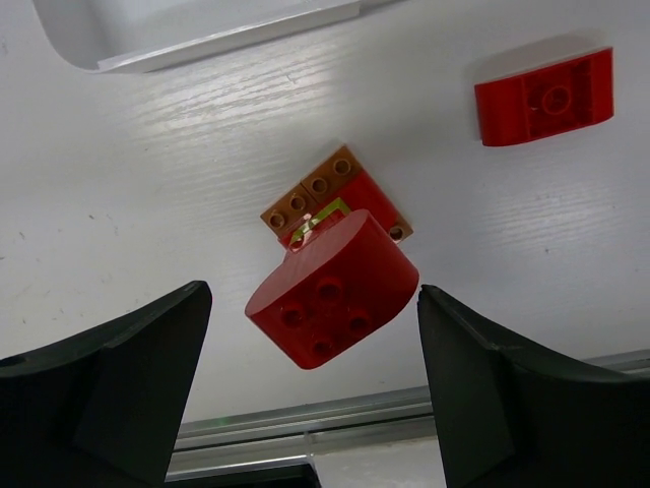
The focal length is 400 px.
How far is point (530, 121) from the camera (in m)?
0.191
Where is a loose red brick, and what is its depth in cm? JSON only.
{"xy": [545, 98], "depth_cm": 18.6}
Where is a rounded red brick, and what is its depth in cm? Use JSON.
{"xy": [332, 289], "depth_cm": 13.5}
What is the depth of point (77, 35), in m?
0.185
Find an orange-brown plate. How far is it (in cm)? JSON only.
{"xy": [305, 198], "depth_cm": 22.8}
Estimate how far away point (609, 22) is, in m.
0.189
